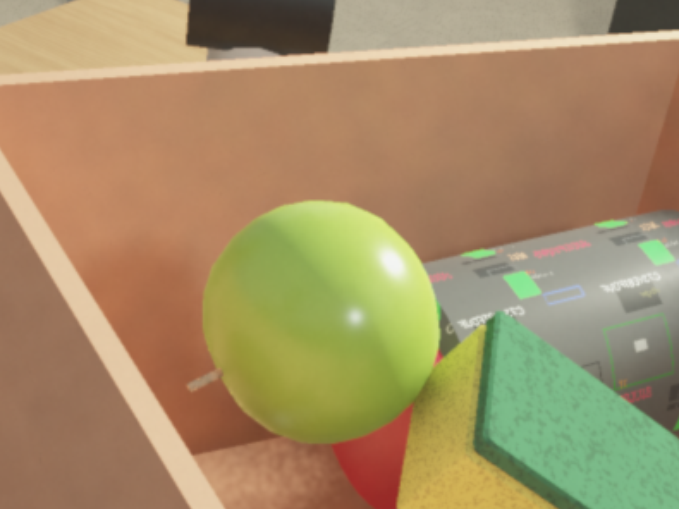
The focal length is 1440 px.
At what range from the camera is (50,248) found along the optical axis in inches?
14.68

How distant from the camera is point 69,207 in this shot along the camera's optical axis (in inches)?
18.91

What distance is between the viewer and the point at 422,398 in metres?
0.404

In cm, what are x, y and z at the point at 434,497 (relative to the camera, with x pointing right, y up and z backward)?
(2.4, -6.3, -36.7)

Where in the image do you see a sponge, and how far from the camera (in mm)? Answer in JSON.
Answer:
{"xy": [562, 490], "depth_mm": 360}

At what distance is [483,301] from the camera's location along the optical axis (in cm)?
47.3

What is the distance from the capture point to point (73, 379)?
0.359m

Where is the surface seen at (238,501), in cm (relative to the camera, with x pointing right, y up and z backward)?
(-3.9, -9.5, -54.9)

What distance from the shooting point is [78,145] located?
1.540 feet

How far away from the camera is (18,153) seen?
1.513 ft

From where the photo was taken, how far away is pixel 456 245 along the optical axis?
1.882ft
